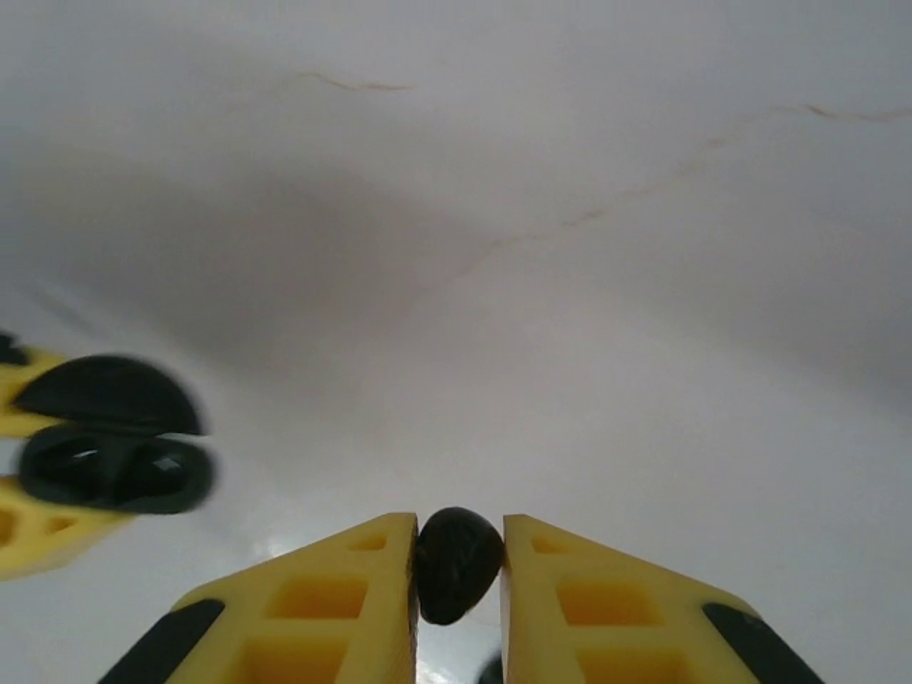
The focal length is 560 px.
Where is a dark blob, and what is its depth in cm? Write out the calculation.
Position in the image: (460, 547)
Edge pixels: (420, 611), (482, 517)
Span in pixels = √((482 - 420)² + (611 - 517)²) = 113 px
Real span ≈ 1.7 cm
Distance from the camera = focal length × real span / span in pixels = 560 × 1.7 / 113 = 8.4 cm
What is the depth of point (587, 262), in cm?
24.7
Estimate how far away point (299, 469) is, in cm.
27.2
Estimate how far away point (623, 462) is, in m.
0.228
